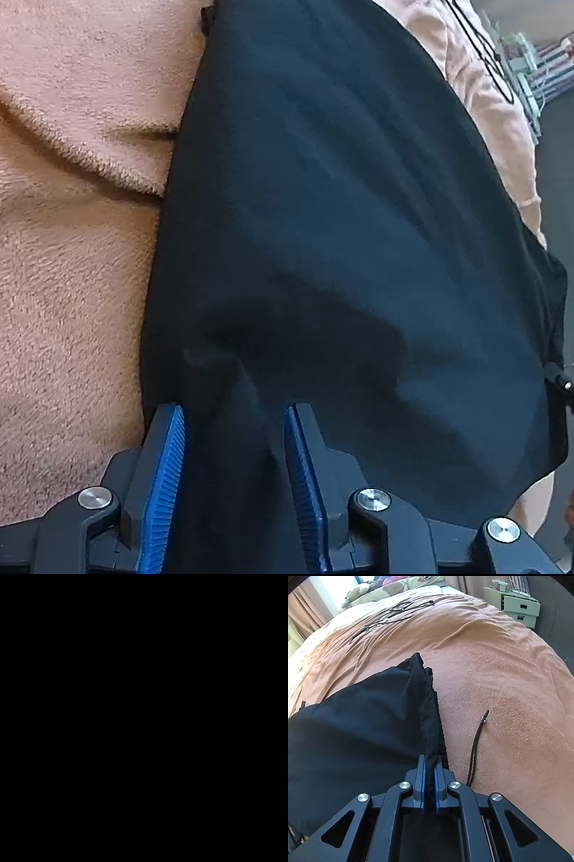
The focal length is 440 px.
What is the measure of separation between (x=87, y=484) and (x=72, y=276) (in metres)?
0.055

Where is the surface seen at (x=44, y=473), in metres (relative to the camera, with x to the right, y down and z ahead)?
(-0.058, 0.045, 0.087)

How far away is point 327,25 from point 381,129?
2.25 inches

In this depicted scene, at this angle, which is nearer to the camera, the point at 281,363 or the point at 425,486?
the point at 281,363

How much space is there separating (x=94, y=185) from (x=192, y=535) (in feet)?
0.329

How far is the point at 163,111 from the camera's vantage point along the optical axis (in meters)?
0.136

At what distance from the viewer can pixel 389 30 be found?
214 mm

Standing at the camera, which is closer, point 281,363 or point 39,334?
point 39,334

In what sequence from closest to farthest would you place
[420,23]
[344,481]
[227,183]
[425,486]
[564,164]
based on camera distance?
[344,481] < [227,183] < [425,486] < [420,23] < [564,164]

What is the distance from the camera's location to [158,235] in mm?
123

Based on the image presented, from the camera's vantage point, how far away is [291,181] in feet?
0.481

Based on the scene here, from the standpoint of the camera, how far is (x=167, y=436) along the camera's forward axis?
0.095m

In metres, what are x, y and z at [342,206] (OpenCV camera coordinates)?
(0.021, -0.030, 0.163)

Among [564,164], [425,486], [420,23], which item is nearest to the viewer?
[425,486]

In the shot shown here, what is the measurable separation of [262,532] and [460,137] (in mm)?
234

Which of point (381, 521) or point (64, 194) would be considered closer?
point (381, 521)

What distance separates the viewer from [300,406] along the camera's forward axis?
0.114 metres

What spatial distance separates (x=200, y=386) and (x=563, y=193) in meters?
1.716

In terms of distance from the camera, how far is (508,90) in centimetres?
58.4

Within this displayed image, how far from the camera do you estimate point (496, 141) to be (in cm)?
48.7

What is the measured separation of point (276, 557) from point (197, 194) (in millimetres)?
110

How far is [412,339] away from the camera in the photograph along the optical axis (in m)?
0.180

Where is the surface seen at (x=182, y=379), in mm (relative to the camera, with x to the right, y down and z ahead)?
(-27, 25, 112)
